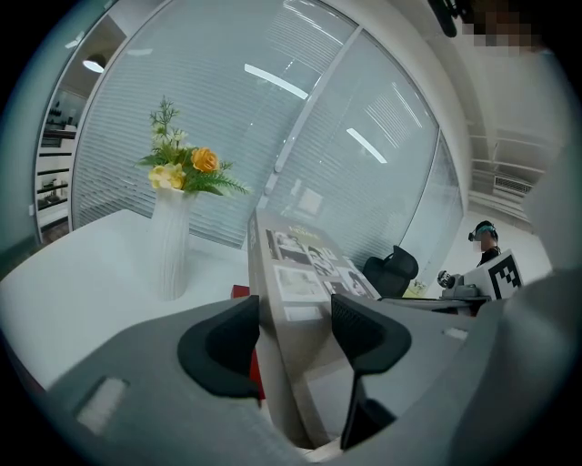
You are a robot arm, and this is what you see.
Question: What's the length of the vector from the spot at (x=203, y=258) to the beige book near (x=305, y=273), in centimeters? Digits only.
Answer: 41.7

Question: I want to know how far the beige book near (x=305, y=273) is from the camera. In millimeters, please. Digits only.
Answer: 118

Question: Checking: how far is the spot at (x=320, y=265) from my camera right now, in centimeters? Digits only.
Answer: 13.3

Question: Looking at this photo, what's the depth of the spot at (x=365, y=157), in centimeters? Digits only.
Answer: 62.1

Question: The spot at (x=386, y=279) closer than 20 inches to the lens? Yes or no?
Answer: No

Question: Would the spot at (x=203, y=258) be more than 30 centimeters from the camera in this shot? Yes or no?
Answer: Yes

